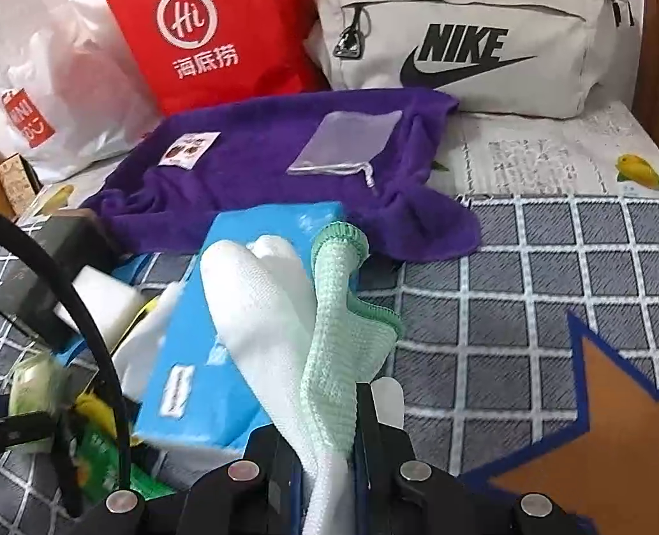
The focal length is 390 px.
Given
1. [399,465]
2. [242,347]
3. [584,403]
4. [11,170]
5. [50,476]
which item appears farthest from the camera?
[11,170]

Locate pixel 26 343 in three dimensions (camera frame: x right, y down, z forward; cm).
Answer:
(-29.9, 6.9, 29.8)

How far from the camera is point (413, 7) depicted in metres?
0.329

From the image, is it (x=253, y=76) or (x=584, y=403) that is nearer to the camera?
(x=584, y=403)

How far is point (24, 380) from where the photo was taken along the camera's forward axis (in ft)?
0.741

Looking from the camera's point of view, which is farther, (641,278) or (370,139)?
(370,139)

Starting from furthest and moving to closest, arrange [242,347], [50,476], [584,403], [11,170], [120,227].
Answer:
[11,170], [120,227], [50,476], [584,403], [242,347]

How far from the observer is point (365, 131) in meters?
0.365

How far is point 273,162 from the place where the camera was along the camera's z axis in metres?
0.378

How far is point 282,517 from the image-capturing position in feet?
0.219

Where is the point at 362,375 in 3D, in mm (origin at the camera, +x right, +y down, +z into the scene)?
(10, 32, 114)

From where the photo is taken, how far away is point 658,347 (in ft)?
0.579

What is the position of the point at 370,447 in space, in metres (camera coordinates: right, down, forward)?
(0.010, 0.041, 0.084)

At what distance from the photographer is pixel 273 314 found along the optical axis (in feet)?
0.339

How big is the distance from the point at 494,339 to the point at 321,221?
0.398 ft

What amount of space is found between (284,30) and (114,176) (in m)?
0.252

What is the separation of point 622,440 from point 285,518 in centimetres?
18.9

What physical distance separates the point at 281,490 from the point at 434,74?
39.1 centimetres

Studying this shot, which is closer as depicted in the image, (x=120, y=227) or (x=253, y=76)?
(x=120, y=227)

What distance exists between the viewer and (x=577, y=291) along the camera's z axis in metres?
0.217

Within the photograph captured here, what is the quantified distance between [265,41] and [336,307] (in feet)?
1.300

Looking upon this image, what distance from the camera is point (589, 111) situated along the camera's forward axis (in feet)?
1.197

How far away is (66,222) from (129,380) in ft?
0.675
